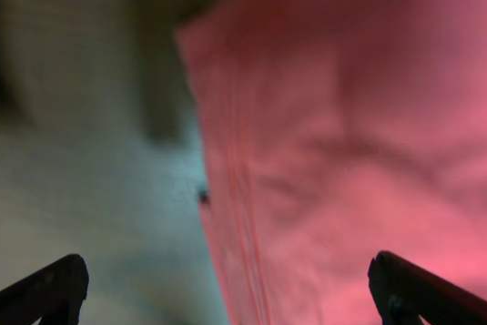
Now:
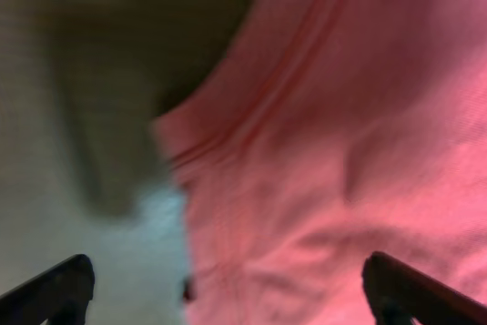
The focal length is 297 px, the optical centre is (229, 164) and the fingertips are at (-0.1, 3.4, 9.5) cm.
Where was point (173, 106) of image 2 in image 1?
[193, 12]
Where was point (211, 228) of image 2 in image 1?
[221, 132]
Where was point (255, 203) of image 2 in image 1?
[259, 108]
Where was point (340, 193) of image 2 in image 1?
[334, 100]
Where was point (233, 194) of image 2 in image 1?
[240, 97]
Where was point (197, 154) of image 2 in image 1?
[211, 60]
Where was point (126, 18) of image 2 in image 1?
out of view
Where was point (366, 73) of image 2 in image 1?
out of view
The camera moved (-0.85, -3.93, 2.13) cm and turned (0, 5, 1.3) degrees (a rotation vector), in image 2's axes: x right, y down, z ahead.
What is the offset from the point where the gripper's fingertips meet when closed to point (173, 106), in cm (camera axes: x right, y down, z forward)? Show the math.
Match in image 1: (193, 12)
Lens distortion: small
Without the rotation = (193, 12) rotated by (0, -5, -1.3) degrees = (163, 11)
Shift in y = 11 - 106 = -95 px
Pixels from centre = 11 - 164 = -153 px
Depth = (focal length * move down - pixels from centre * move ahead) / shift = (297 * (-3.93) - (-153) * 2.13) / (-95) = (-1167.21 - (-325.89)) / (-95) = -841.32 / (-95) = 8.9 cm
Right of the camera = (x - centre x) * depth / focal length = (173 - 229) * 8.9 / 297 = -1.7 cm
Down from the camera = (y - centre y) * depth / focal length = (106 - 164) * 8.9 / 297 = -1.7 cm
Offset = (right, down, depth) - fingertips = (-1.7, -1.7, 8.9) - (-0.1, 3.4, 9.5) = (-1.6, -5.1, -0.6) cm
Would closing now pinch that exact spot? no
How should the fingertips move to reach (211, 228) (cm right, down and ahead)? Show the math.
Match in image 1: (221, 132)
Lens distortion: small
Without the rotation = (221, 132) rotated by (0, -5, -1.3) degrees = (194, 132)
Shift in y = 132 - 228 = -96 px
Pixels from centre = 132 - 164 = -32 px
Depth = (focal length * move down - pixels from centre * move ahead) / shift = (297 * (-3.93) - (-32) * 2.13) / (-96) = (-1167.21 - (-68.16)) / (-96) = -1099.05 / (-96) = 11.4 cm
Right of the camera = (x - centre x) * depth / focal length = (211 - 229) * 11.4 / 297 = -0.7 cm
Down from the camera = (y - centre y) * depth / focal length = (228 - 164) * 11.4 / 297 = 2.5 cm
Offset = (right, down, depth) - fingertips = (-0.7, 2.5, 11.4) - (-0.1, 3.4, 9.5) = (-0.6, -0.9, 1.9) cm
Would closing now pinch that exact spot? no
